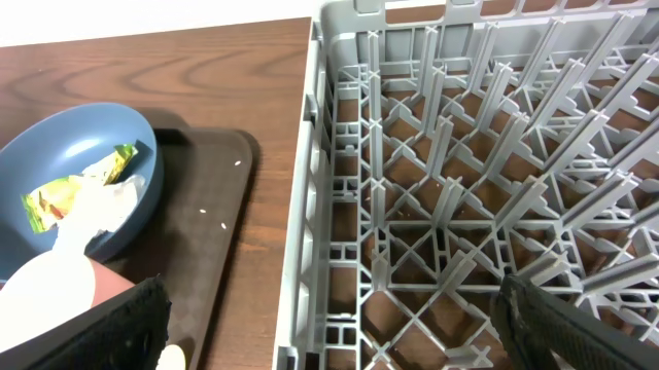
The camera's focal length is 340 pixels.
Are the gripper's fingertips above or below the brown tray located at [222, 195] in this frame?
Below.
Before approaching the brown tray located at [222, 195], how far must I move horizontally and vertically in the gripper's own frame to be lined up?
111 mm left, then 87 mm down.
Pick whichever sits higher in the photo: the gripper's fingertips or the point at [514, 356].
The gripper's fingertips.
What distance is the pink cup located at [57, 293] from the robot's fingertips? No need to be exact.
228 mm.
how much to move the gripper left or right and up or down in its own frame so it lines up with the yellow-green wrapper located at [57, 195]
279 mm left, then 82 mm down.
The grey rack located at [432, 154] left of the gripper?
No.
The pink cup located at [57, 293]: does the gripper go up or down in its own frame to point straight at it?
Down.
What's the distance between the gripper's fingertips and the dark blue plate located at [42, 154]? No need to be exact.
438 mm.
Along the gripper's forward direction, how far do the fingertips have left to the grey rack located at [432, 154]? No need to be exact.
203 mm.
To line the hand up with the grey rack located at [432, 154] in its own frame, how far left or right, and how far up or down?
91 mm right, then 26 mm down.
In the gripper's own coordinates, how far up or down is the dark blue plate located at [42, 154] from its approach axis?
56 mm down.
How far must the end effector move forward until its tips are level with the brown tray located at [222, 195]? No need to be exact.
242 mm.
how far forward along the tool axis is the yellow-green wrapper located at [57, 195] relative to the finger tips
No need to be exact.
231 mm.
